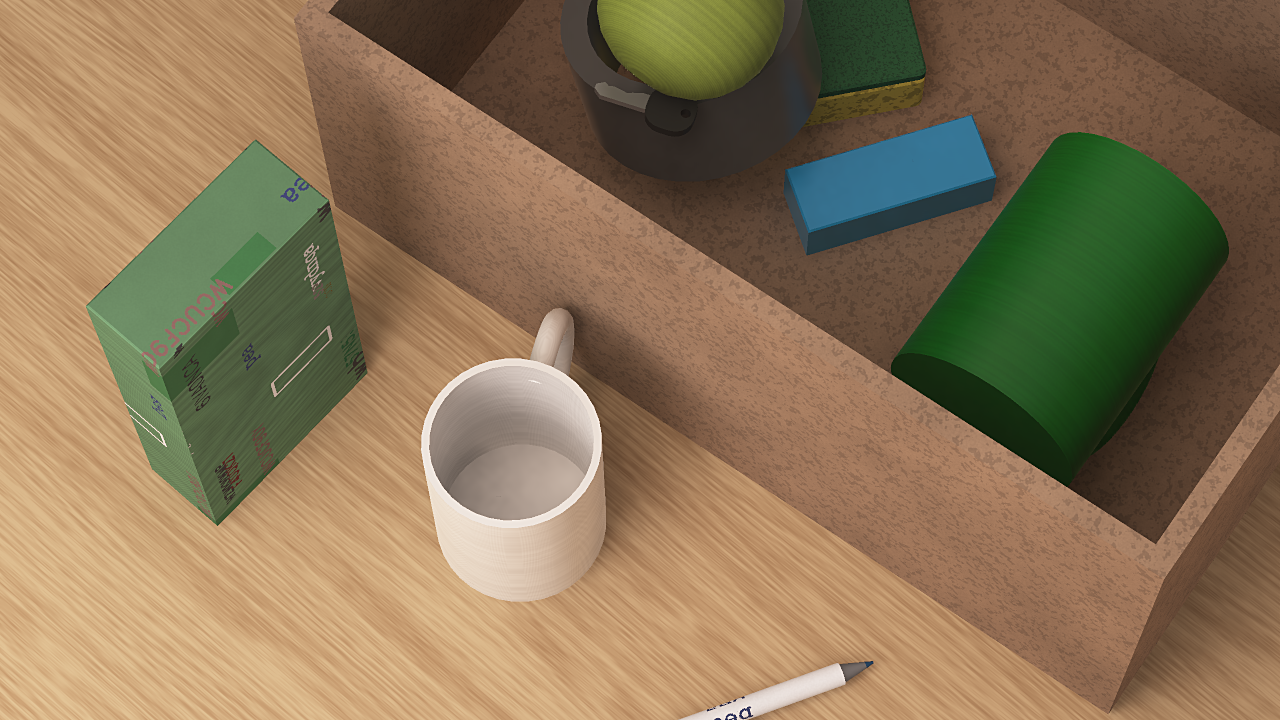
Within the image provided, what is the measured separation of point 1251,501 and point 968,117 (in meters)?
0.195

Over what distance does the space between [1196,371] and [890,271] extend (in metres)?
0.131

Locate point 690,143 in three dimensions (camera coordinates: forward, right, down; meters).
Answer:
(1.378, 0.020, -0.085)

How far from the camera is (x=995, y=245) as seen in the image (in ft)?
4.399

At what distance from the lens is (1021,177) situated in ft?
4.781

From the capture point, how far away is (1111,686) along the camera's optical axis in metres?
1.345

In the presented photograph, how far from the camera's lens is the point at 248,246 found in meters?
1.264

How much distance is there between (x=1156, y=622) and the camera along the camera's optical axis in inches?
51.67

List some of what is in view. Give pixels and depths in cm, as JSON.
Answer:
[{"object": "box", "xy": [233, 331], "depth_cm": 128.1}, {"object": "mug", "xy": [518, 470], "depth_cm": 141.0}]

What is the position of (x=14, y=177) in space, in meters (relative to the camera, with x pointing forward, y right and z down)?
(1.465, -0.261, -0.076)

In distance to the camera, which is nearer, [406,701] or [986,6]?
[406,701]

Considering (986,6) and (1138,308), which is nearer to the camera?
(1138,308)

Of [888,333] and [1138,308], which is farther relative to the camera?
[888,333]

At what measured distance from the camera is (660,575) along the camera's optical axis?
139.8cm

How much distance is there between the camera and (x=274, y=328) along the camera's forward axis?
51.66 inches

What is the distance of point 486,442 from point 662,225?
0.123m

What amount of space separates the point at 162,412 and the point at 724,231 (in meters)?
0.267

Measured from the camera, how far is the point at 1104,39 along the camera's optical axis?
58.29 inches
